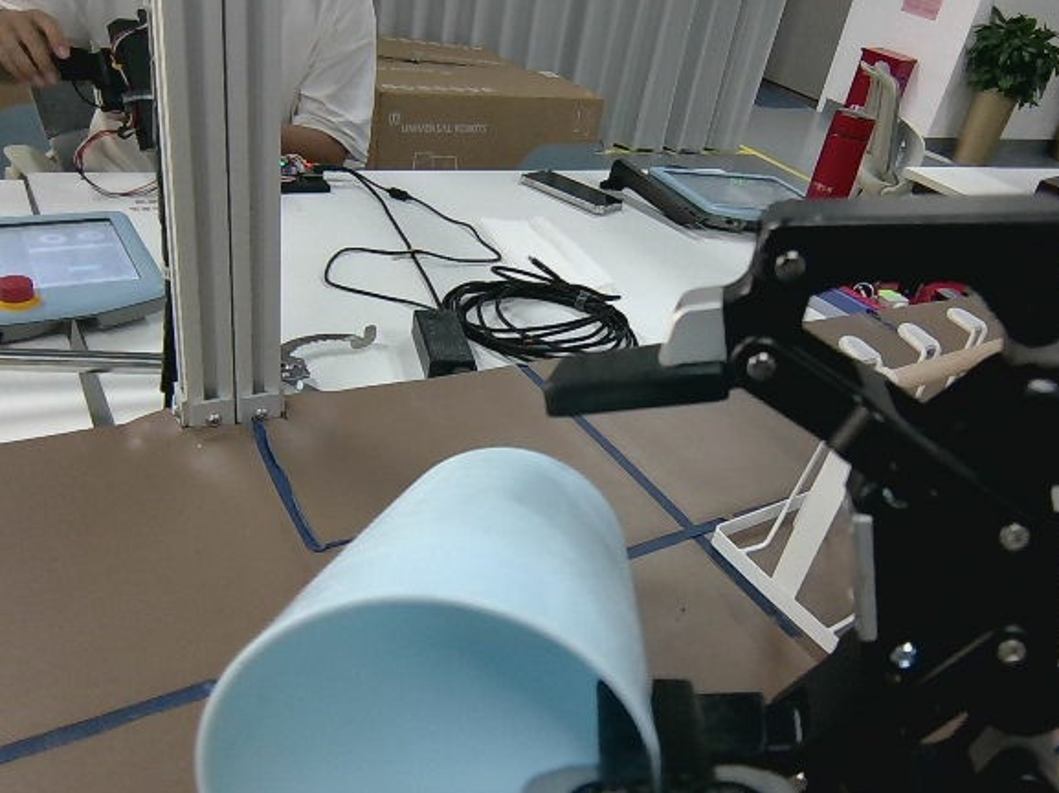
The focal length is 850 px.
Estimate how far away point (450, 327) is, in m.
0.878
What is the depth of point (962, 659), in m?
0.166
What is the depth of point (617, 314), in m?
1.016
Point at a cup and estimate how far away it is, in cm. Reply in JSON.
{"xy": [430, 670], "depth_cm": 18.5}
